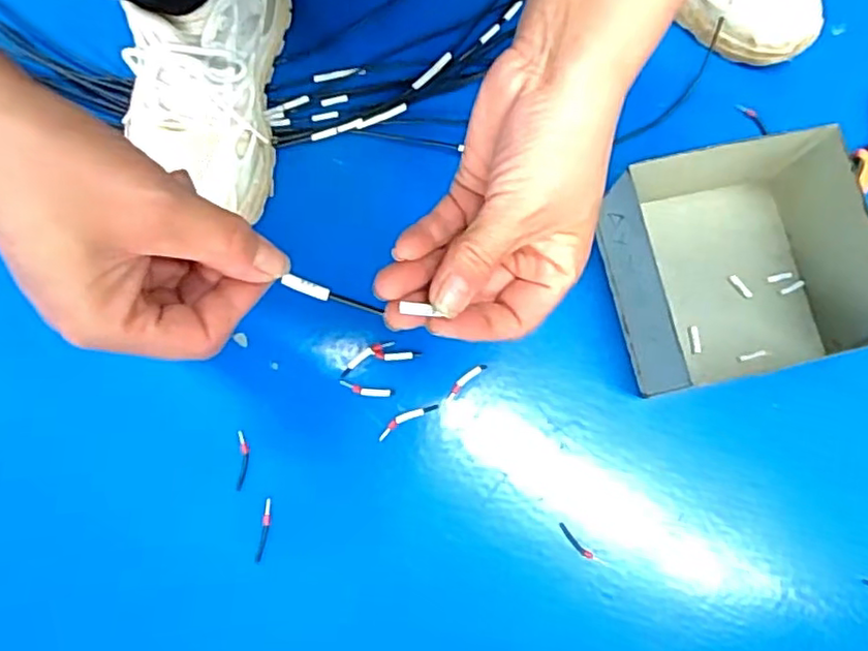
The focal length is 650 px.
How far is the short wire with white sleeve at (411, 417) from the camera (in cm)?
48.7
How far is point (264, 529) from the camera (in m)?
0.467
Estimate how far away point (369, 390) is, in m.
0.489
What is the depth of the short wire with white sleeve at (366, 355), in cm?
49.5
